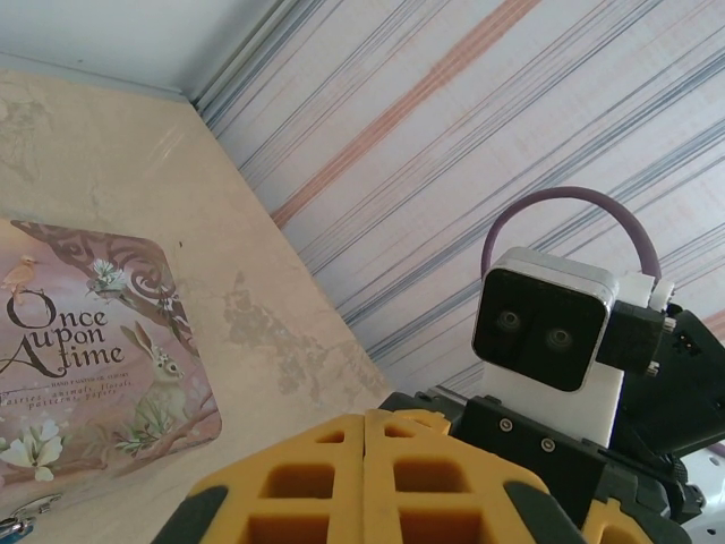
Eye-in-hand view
(1) Are the camera and the pink illustrated tin at (91, 340) more than 20 centimeters apart? (Y/N)
Solution: Y
(2) What's the z-distance of pixel (518, 346) from the camera? Tell me briefly.
Solution: 14.2 centimeters from the camera.
(3) Give me the range from the camera to pixel (329, 372). Tell me briefly.
Solution: Roughly 60.9 centimeters.
(4) is pixel (67, 525) further away than 18 centimeters from cam
(Y/N)
Solution: Y
(5) Which one is farther, camera-wise: pixel (561, 486) or pixel (632, 181)? Answer in a sentence.
Solution: Pixel (632, 181) lies farther out.
(6) Is pixel (547, 229) nearer the camera than pixel (165, 272), or is it the reverse? Answer in a sentence.
Solution: It looks like pixel (165, 272) is nearer.
(7) The pink illustrated tin at (91, 340) is how far from pixel (165, 272)? Tell me briefly.
Solution: 9.4 centimeters
(8) What's the 3D distance pixel (561, 486) to pixel (329, 372)? Answer in a sentence.
Solution: I get 49.3 centimeters.
